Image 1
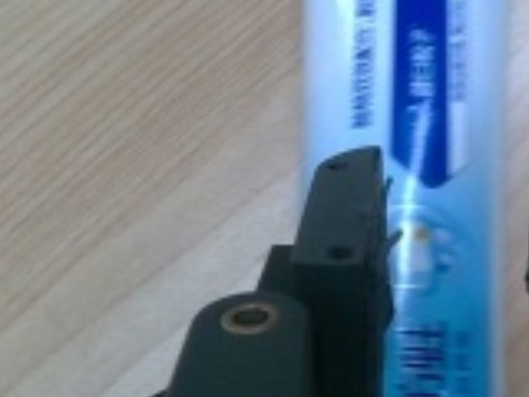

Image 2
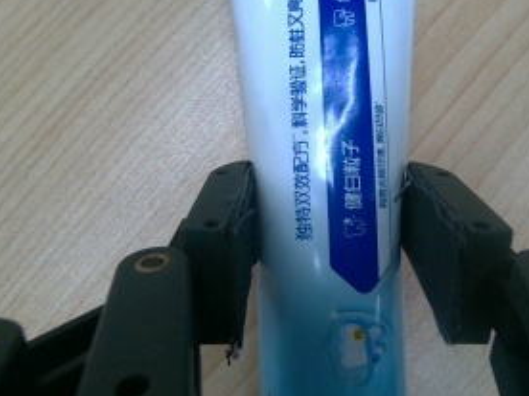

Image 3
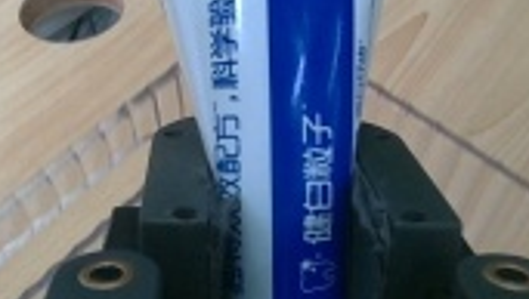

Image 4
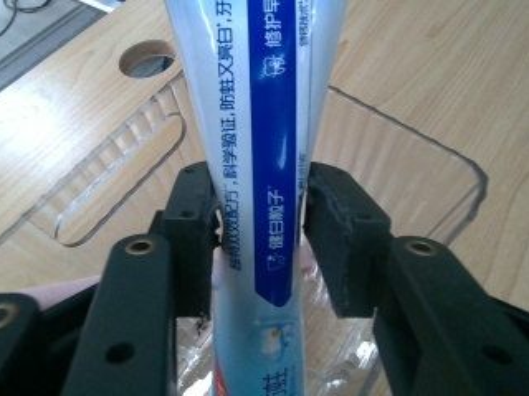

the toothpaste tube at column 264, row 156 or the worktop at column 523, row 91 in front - the toothpaste tube
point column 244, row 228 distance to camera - 88 mm
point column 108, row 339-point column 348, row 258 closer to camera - point column 108, row 339
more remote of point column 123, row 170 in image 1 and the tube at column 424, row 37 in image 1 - point column 123, row 170 in image 1
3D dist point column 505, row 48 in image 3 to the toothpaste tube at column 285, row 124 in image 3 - 240 mm
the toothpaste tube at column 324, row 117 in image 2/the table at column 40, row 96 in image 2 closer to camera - the toothpaste tube
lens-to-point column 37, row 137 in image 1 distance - 176 mm
